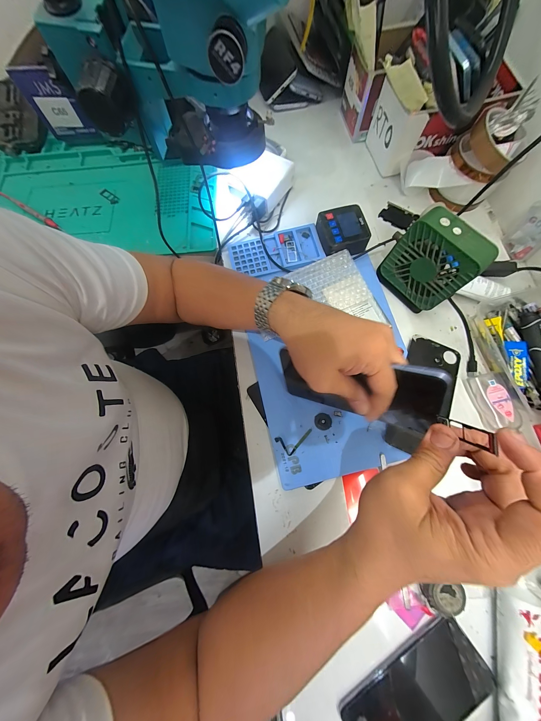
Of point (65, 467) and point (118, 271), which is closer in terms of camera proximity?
point (65, 467)

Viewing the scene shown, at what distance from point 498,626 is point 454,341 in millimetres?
333

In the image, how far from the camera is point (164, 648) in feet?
0.77

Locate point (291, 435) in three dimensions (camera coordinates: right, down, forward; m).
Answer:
(0.028, 0.101, 0.309)

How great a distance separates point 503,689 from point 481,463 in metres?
0.28

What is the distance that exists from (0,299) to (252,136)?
33.8 centimetres

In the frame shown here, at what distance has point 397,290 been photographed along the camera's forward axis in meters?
0.35

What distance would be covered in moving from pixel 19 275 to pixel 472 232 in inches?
17.00

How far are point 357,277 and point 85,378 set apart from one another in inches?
14.03

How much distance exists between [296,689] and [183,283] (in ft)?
1.43

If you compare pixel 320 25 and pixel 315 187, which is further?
pixel 320 25

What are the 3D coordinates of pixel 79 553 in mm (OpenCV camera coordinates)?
(-160, 162, 194)

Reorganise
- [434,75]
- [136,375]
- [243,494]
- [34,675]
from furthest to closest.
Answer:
[243,494] → [136,375] → [434,75] → [34,675]

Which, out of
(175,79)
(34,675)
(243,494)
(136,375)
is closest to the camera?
(34,675)

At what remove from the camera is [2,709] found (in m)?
0.14

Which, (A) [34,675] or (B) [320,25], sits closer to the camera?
(A) [34,675]

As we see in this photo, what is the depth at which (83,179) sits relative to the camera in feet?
1.47

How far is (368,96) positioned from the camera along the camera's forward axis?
380 millimetres

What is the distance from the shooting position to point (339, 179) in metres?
0.42

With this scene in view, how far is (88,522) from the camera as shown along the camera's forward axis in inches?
8.13

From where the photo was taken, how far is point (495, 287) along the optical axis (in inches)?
13.09

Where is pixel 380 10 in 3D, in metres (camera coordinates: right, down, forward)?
(0.146, -0.463, 0.305)

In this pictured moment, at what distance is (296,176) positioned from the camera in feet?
1.38
